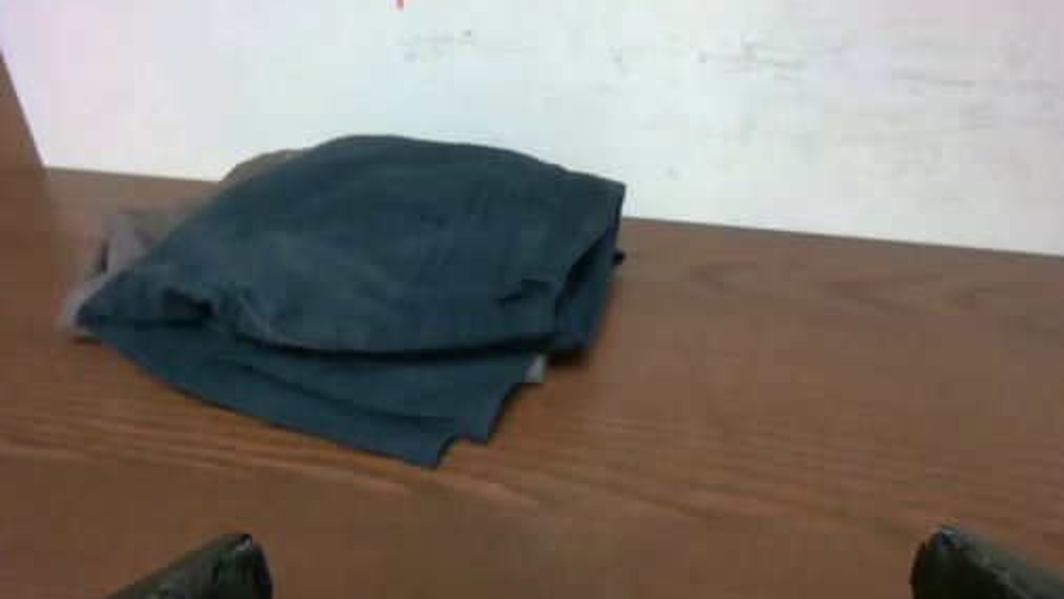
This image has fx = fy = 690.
Question: Not the length, the width: how wide is the fabric near <352, 301>?
Answer: 0.252 meters.

Question: Let me know the depth of the fabric near <352, 301>.
Answer: 0.383 meters.

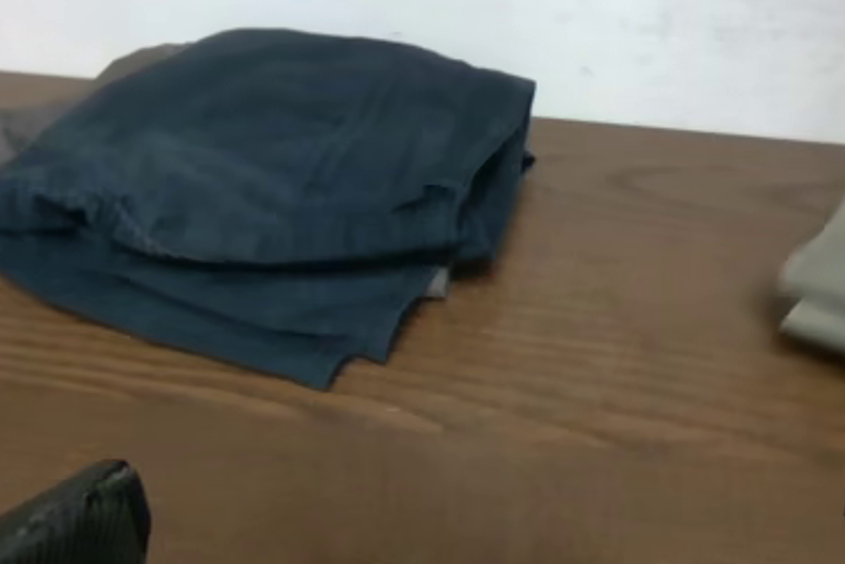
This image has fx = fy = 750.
Question: Let me know the depth of the fabric near <245, 202>.
Answer: 0.389 meters.

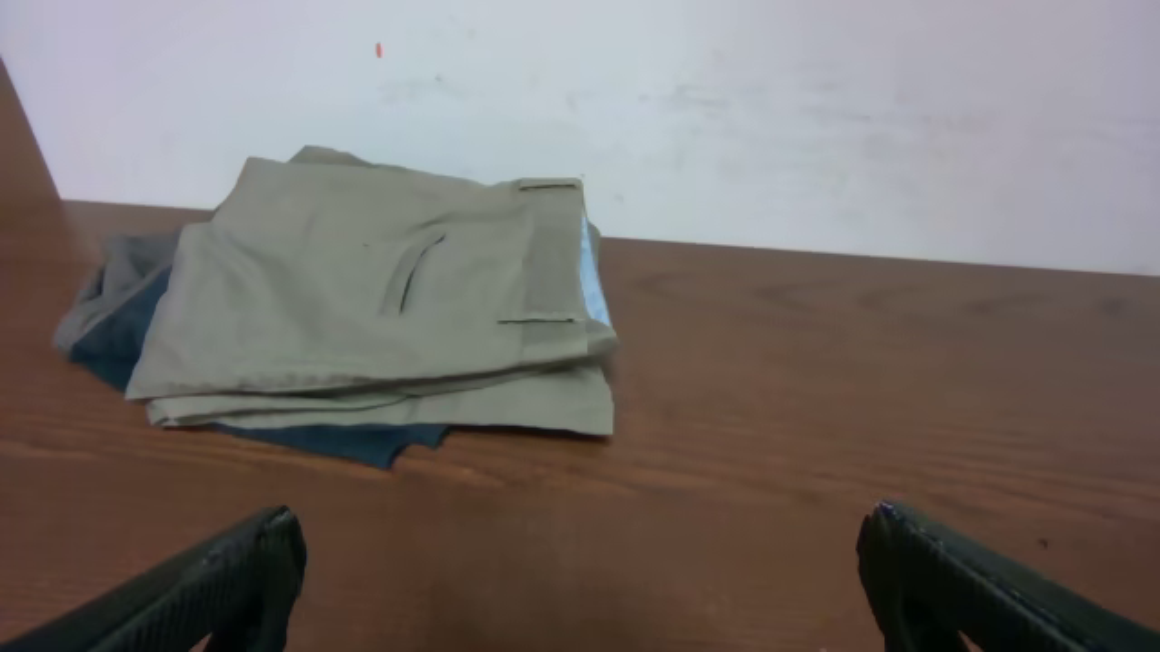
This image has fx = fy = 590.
Question: Let me know the depth of the fabric near <385, 279>.
Answer: 0.360 meters.

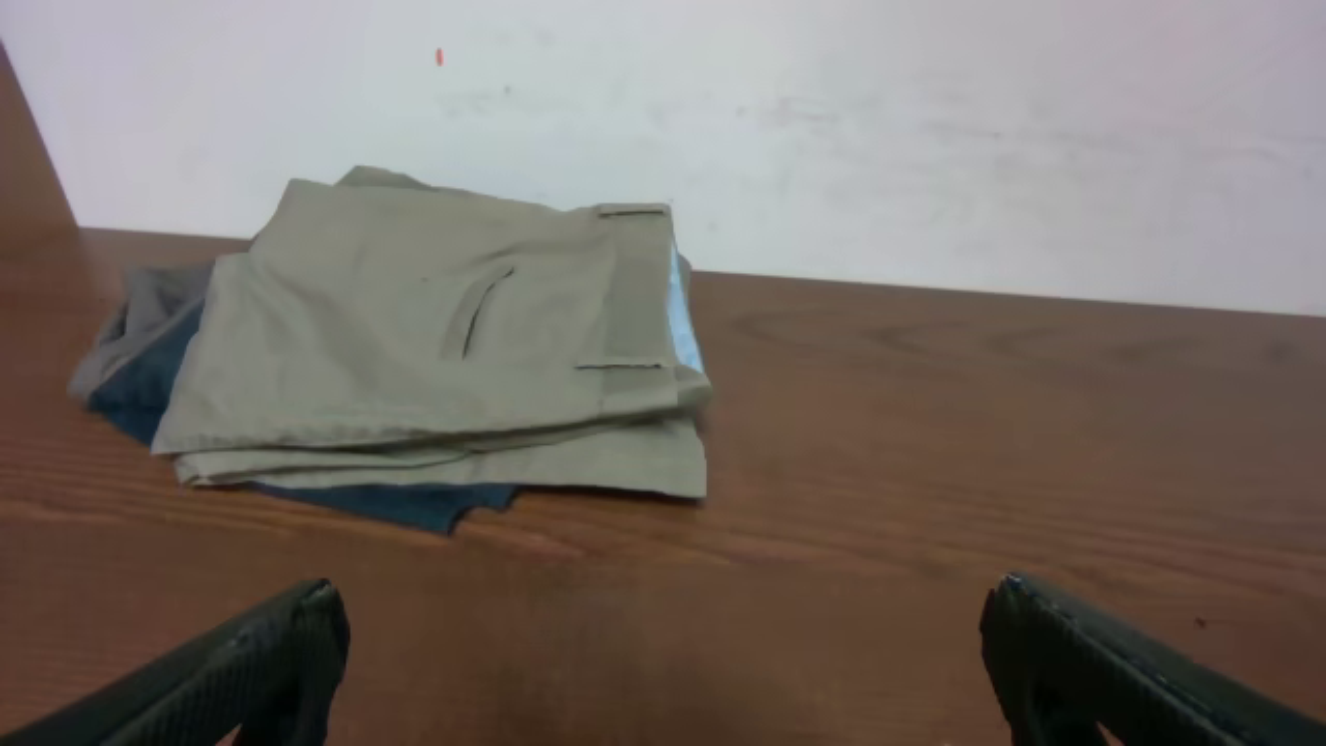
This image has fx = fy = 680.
Question: Let me know the depth of the fabric near <444, 322>.
Answer: 0.358 meters.

